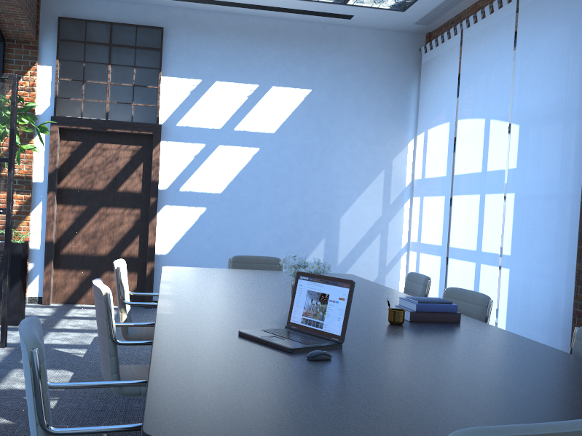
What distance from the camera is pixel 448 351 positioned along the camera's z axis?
2747mm

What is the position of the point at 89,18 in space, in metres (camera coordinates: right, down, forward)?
(-2.62, -2.59, 8.37)

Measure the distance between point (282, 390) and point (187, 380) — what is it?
304mm

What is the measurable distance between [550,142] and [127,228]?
209 inches

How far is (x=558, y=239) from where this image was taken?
18.7ft

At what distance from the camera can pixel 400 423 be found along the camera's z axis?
5.66 ft

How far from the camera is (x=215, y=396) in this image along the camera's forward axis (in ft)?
6.12

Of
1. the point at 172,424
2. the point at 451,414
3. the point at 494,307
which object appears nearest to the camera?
the point at 172,424

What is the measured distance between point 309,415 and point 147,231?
714cm

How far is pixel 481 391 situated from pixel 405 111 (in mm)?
7440

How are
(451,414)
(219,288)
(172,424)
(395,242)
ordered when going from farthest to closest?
(395,242) > (219,288) > (451,414) > (172,424)

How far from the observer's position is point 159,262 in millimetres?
8583

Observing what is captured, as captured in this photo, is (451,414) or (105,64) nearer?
(451,414)

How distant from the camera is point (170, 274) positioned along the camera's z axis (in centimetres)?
523

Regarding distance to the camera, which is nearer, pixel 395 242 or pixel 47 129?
pixel 47 129

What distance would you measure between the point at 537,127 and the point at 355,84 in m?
3.39

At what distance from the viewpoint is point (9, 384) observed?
4615 millimetres

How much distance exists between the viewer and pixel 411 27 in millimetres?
8935

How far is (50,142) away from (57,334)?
2863 millimetres

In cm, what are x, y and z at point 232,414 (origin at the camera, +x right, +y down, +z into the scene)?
(-16, 53, 171)

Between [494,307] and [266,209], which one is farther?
[266,209]

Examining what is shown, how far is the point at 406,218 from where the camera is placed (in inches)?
363

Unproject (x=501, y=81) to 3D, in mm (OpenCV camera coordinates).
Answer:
(2207, -1428, 6866)
